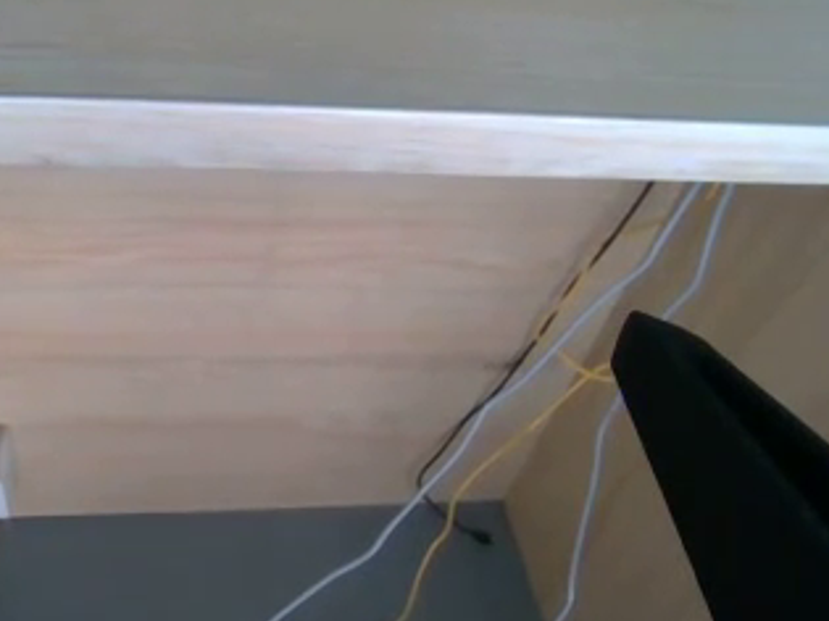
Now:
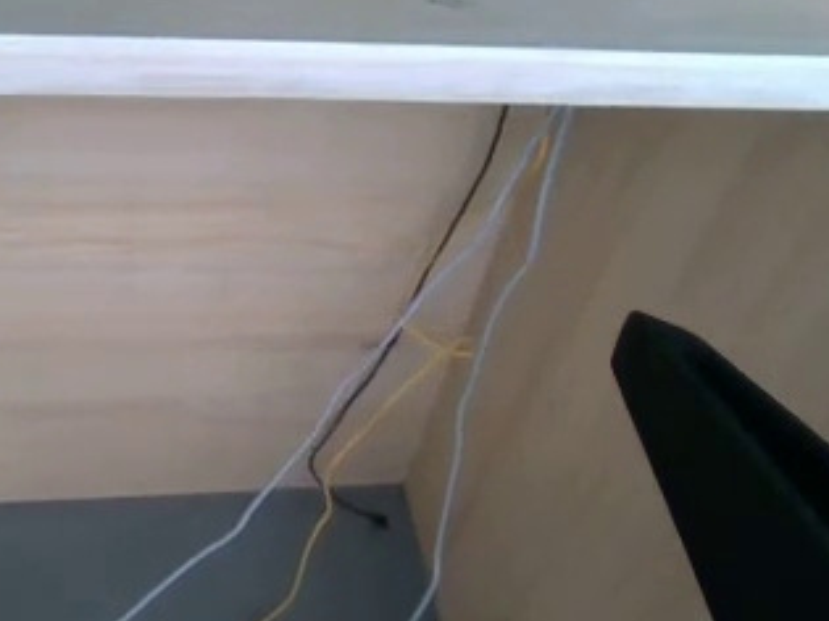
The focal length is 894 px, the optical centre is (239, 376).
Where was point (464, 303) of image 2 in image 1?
[601, 324]
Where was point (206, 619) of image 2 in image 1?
out of view
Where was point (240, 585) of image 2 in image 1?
[350, 603]
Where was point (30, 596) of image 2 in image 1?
[138, 612]
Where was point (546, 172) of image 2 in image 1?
[716, 197]
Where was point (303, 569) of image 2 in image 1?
[412, 587]
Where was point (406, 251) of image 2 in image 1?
[551, 271]
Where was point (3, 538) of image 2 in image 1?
[107, 552]
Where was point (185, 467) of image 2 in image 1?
[292, 482]
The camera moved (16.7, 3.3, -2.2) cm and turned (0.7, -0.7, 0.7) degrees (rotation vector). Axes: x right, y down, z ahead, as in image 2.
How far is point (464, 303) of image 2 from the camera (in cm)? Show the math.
Same point in image 1: (601, 324)
Lens distortion: small
With the camera's turn undone = (601, 324) rotated by (-0.7, 0.7, -0.7) degrees = (613, 330)
Shift in x = 613 - 464 = 149 px
Pixels from centre = 613 - 239 = 374 px
Depth = (focal length × move right - pixels from centre × move ahead) / shift = (894 × 16.7 - 374 × (-2.2)) / 149 = (14929.8 - (-822.8)) / 149 = 15752.6 / 149 = 105.7 cm
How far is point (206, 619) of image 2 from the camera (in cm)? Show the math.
Same point in image 1: out of view, so can't triangulate
Depth ≈ 119.6 cm
